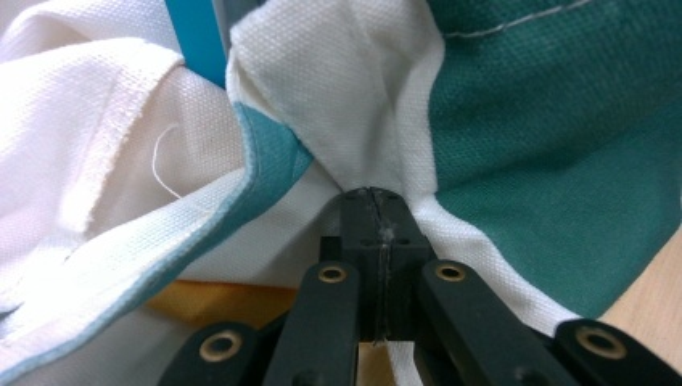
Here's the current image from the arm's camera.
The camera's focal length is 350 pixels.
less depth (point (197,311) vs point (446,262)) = point (446,262)
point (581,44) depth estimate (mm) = 87
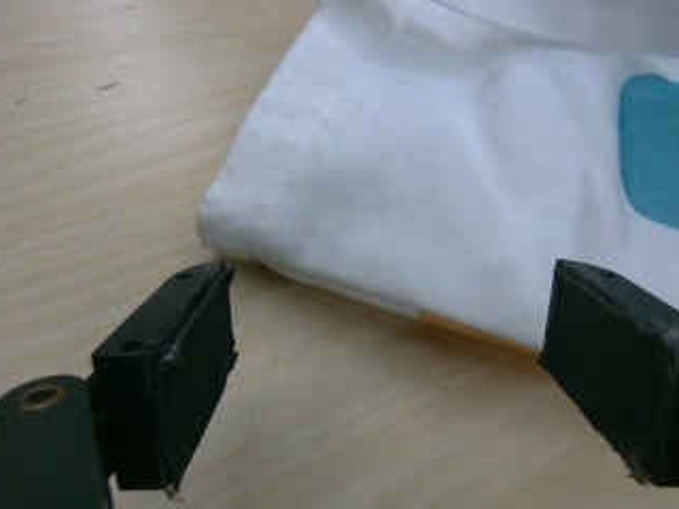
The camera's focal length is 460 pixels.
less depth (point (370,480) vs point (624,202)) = point (370,480)
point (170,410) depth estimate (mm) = 70
